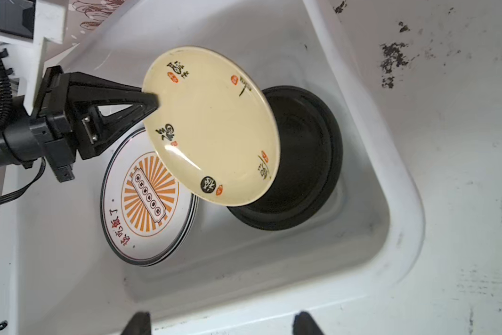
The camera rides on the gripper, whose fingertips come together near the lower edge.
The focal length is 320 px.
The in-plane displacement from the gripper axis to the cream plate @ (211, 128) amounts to 0.6 cm to the left and 3.8 cm down.
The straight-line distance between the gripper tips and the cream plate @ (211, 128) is 22.7 cm.
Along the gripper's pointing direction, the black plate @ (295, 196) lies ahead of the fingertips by 20.8 cm.
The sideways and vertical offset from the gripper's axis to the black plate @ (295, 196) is 8.1 cm to the right and 10.4 cm down.
